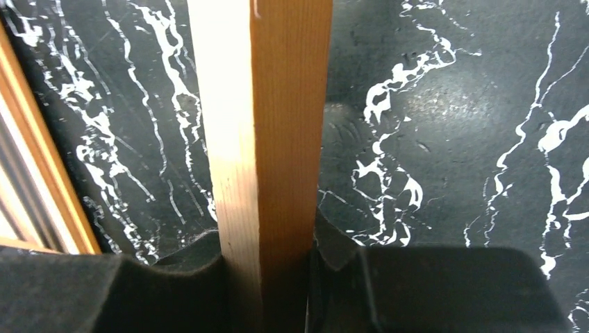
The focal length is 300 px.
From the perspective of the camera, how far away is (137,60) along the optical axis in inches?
9.08

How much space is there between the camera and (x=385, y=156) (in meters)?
0.22

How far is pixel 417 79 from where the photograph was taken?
0.605ft

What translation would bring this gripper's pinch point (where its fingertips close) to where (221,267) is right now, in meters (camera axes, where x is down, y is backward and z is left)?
(0.006, 0.076, 0.010)

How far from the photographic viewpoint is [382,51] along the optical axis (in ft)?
0.60

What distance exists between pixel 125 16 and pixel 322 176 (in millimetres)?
187

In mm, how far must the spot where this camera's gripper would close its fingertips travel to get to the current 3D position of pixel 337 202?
108

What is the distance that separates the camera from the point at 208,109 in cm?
7.0

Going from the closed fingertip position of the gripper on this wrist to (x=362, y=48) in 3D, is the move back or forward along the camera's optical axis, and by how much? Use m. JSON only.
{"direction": "forward", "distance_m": 0.035}

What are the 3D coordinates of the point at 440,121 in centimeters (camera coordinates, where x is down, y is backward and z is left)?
(-3.1, -19.3, -9.4)

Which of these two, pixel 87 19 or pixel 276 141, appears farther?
pixel 87 19

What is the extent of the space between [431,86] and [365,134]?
52 mm

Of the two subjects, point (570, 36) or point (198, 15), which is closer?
point (198, 15)

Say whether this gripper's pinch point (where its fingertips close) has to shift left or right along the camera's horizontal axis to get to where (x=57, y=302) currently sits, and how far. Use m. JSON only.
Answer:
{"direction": "left", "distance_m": 0.016}

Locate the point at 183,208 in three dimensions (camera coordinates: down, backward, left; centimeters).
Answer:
(3.9, -30.2, 11.2)

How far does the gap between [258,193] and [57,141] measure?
13.08 inches

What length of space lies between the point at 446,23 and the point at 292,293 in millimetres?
164

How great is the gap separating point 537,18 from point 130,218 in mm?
382

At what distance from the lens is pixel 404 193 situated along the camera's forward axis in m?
0.23

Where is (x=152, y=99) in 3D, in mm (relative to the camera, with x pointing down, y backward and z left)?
(-57, -245, 117)

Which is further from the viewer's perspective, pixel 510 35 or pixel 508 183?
pixel 508 183

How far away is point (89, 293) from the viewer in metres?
0.03

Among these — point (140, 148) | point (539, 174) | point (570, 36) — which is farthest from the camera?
point (140, 148)

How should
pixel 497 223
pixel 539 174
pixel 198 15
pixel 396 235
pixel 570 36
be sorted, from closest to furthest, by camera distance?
pixel 198 15 < pixel 570 36 < pixel 539 174 < pixel 497 223 < pixel 396 235

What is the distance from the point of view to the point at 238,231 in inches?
3.08

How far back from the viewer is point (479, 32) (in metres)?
0.16

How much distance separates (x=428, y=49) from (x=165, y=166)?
235 millimetres
